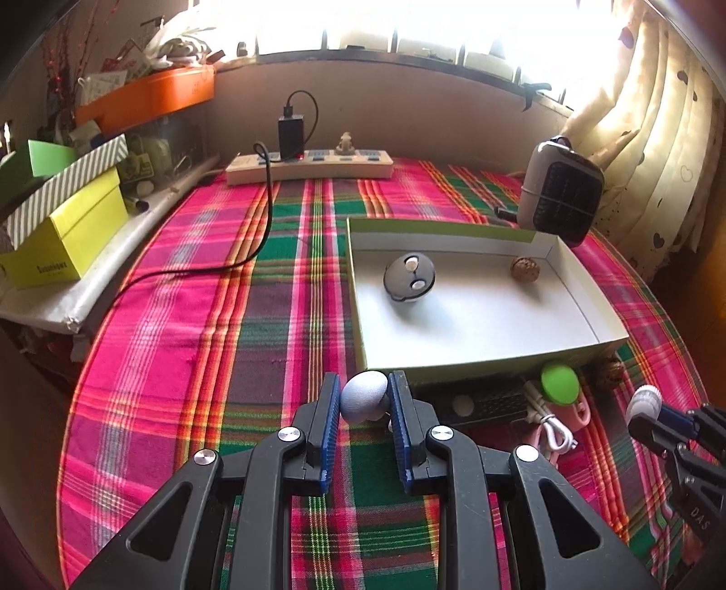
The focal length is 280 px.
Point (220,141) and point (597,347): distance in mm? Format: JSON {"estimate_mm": 682}
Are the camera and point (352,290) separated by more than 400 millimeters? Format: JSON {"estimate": false}
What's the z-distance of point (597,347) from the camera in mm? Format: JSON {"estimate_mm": 154}
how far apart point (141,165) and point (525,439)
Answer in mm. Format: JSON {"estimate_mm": 619}
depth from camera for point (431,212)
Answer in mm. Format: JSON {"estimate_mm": 320}
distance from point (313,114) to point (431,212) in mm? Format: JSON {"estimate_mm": 348}
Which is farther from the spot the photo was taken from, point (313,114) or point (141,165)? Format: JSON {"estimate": "point (313,114)"}
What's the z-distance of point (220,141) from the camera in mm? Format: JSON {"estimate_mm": 457}
